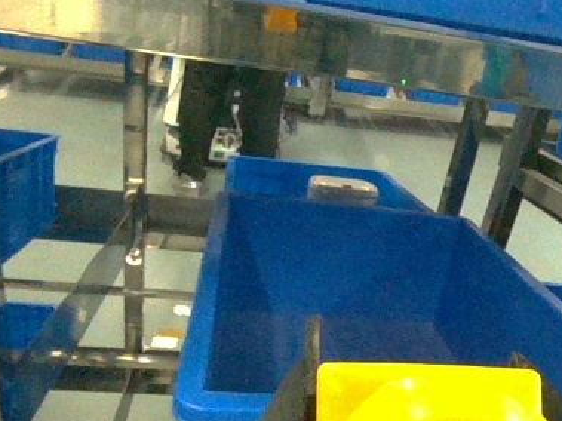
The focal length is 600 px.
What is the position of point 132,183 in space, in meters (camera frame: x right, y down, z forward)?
(-0.275, -0.050, 1.172)

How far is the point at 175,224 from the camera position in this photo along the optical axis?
129.7cm

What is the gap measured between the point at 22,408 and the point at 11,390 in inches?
2.04

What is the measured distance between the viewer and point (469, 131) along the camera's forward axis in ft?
3.838

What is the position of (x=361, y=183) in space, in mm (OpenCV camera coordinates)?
(154, -53, 1148)

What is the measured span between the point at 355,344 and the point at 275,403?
75.0 cm

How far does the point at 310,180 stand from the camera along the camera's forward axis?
1.148 m

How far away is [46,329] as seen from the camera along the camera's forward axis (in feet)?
2.192

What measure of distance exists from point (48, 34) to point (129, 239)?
2.583ft

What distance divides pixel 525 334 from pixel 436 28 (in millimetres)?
365

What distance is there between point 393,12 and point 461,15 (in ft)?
0.166

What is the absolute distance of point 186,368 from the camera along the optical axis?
0.398 meters

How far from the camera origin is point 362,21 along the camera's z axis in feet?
1.259

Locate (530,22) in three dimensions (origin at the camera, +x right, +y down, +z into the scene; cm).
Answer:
(18.2, -13.8, 42.8)

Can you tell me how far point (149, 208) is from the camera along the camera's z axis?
1.277 m

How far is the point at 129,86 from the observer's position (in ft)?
3.622

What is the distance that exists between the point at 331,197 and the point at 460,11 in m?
0.701

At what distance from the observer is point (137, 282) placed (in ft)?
3.721
